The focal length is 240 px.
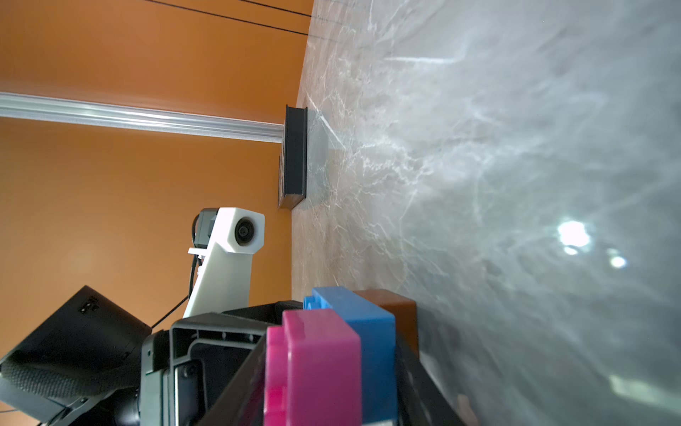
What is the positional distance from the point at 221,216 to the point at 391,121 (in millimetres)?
137

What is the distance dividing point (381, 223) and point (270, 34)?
50.8 centimetres

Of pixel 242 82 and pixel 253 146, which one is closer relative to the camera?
pixel 242 82

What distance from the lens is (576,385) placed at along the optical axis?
0.166 feet

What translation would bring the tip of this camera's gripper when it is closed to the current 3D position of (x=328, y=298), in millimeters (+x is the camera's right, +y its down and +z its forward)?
(-3, -13, 12)

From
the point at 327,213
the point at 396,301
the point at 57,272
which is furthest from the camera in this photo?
the point at 57,272

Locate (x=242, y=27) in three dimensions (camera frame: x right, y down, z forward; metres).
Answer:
(-0.180, -0.333, 0.474)

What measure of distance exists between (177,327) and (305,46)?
1.781 ft

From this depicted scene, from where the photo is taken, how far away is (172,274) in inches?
24.55

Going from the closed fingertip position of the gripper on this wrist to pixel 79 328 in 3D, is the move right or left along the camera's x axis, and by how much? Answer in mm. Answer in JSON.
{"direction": "left", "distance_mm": 167}

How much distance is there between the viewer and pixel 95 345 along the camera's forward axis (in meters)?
0.159

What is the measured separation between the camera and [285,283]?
2.243 feet

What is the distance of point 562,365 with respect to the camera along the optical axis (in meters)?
0.053

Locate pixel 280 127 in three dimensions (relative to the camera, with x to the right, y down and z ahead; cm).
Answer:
(-16.7, -23.9, 76.0)

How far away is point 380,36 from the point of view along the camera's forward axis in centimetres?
14.8

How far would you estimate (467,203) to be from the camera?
8.0 centimetres

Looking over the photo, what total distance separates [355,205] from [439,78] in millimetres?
103

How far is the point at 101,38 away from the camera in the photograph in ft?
1.602

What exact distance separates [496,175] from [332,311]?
0.068 meters

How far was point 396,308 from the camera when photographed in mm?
105

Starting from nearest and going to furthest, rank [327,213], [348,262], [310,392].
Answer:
[310,392], [348,262], [327,213]

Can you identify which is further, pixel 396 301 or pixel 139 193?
pixel 139 193

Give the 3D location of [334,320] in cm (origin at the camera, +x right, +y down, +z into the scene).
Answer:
(0.0, 3.5, 7.9)

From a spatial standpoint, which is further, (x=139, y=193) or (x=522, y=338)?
(x=139, y=193)

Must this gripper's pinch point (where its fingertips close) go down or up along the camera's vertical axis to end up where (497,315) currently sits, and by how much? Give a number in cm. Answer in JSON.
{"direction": "up", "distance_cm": 2.2}

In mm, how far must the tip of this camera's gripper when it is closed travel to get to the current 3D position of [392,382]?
33

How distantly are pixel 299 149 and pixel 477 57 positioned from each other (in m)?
0.371
